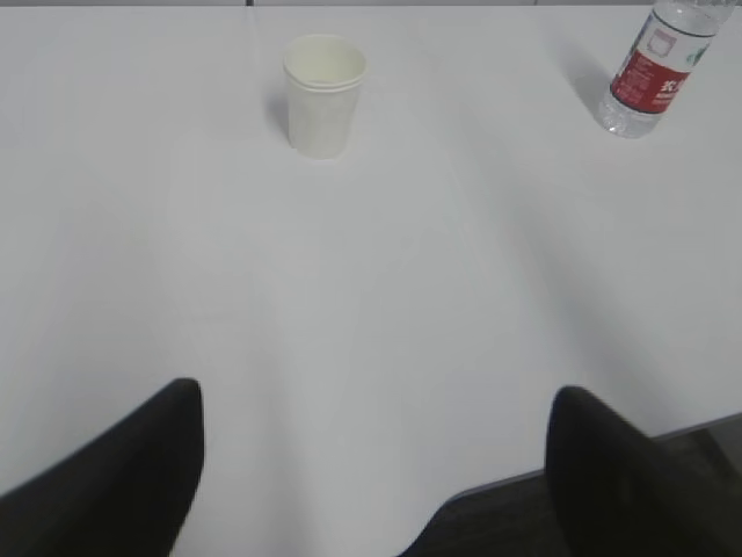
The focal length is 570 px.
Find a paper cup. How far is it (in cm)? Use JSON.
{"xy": [326, 94], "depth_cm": 43.8}
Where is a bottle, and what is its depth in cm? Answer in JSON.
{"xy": [655, 70], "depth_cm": 51.6}
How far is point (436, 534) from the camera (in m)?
0.331
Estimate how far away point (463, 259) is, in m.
0.453
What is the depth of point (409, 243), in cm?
45.6
